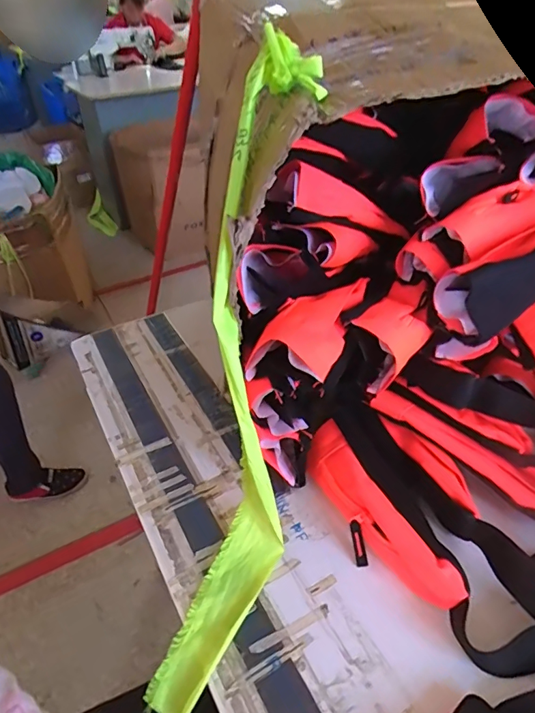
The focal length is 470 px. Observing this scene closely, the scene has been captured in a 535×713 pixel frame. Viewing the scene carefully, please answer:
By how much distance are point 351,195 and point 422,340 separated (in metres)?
0.197

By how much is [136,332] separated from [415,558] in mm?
568

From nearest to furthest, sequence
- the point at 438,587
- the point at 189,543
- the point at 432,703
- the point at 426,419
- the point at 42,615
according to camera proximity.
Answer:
the point at 432,703, the point at 438,587, the point at 189,543, the point at 426,419, the point at 42,615

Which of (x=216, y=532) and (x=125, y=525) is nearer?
(x=216, y=532)

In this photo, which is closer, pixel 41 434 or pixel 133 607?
pixel 133 607

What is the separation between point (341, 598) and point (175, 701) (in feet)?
0.573

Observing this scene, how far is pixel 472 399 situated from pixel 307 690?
1.092 feet

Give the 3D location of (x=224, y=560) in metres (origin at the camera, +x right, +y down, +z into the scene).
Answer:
(-0.045, 0.214, 0.491)

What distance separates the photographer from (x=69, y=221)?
71.66 inches

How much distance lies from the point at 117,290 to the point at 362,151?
1.968m

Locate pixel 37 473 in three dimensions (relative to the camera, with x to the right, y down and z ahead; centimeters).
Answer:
(-66.6, 33.9, 134.9)

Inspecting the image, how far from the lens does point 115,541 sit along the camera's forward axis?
129.6 centimetres

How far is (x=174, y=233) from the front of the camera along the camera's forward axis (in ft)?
7.676

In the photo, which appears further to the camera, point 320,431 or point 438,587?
point 320,431

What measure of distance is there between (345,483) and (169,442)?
24.1cm

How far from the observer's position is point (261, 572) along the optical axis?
0.482 meters

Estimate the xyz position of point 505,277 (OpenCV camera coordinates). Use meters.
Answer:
(0.225, -0.074, 0.453)

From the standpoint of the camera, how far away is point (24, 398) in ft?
5.114

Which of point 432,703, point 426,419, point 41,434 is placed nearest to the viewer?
point 432,703

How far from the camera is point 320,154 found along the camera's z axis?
2.015 ft

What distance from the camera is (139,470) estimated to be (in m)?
0.591

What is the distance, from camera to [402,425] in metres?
0.575

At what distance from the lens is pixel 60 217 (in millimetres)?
1757
